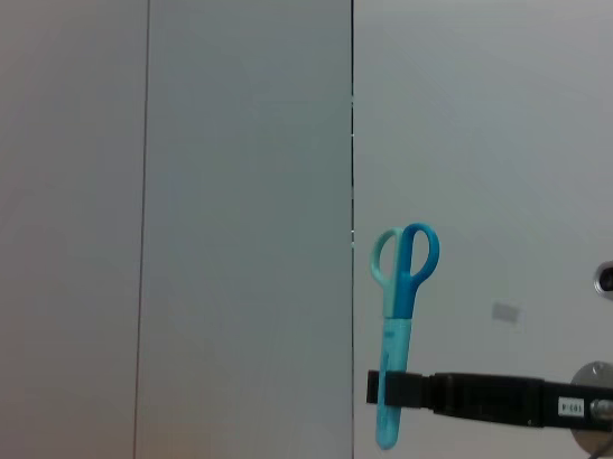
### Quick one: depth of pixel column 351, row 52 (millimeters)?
From the lens, pixel column 351, row 52 is about 937 millimeters away.

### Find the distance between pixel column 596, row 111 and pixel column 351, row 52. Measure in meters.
Pixel column 596, row 111 and pixel column 351, row 52 are 0.326 meters apart.

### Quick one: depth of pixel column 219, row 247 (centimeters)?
The camera is separated from pixel column 219, row 247 by 65.9 centimeters.

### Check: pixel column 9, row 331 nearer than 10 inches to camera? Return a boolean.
false

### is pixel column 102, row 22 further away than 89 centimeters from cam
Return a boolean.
false

